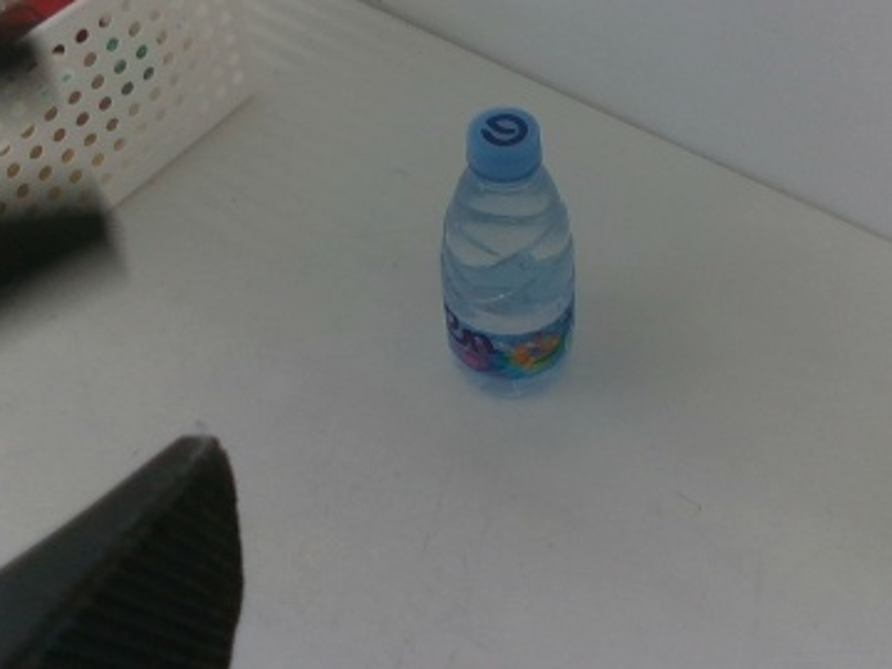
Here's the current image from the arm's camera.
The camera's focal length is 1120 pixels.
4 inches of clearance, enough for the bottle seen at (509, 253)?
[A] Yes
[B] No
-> [A] Yes
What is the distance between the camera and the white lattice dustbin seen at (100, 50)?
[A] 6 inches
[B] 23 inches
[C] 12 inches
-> [B] 23 inches
